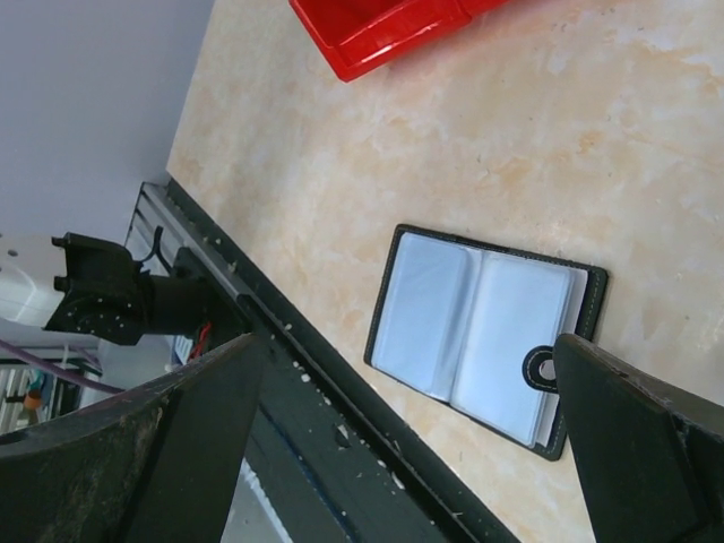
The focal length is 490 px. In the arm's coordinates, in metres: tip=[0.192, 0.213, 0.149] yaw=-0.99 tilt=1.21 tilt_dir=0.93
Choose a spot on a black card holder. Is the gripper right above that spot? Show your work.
Black card holder: at (549, 451)
Where the gripper would land: (590, 356)
Error right in the picture ≈ -0.024 m
Error up in the picture ≈ -0.048 m
Picture right, in the arm's axes = (cos(yaw), sin(yaw)) = (cos(-0.99), sin(-0.99)) = (0.549, -0.836)
Picture up, in the arm's axes = (-sin(yaw), cos(yaw)) = (0.836, 0.549)
Move = error right × picture right + error up × picture up = -0.024 × (0.549, -0.836) + (-0.048) × (0.836, 0.549) = (-0.053, -0.006) m
Target = tip + move = (0.192, 0.213) + (-0.053, -0.006) = (0.139, 0.207) m
Distance to move = √((-0.053)² + (-0.006)²) = 0.053 m
Lined up (within 0.02 m)? 0.053 ≥ 0.02, so no
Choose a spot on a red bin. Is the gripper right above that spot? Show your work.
Red bin: at (365, 31)
Where the gripper would land: (590, 356)
Error right in the picture ≈ -0.118 m
Error up in the picture ≈ 0.219 m
Picture right, in the arm's axes = (cos(yaw), sin(yaw)) = (cos(-0.99), sin(-0.99)) = (0.549, -0.836)
Picture up, in the arm's axes = (-sin(yaw), cos(yaw)) = (0.836, 0.549)
Move = error right × picture right + error up × picture up = -0.118 × (0.549, -0.836) + 0.219 × (0.836, 0.549) = (0.118, 0.219) m
Target = tip + move = (0.192, 0.213) + (0.118, 0.219) = (0.310, 0.432) m
Distance to move = √(0.118² + 0.219²) = 0.249 m
Lined up (within 0.02 m)? 0.249 ≥ 0.02, so no
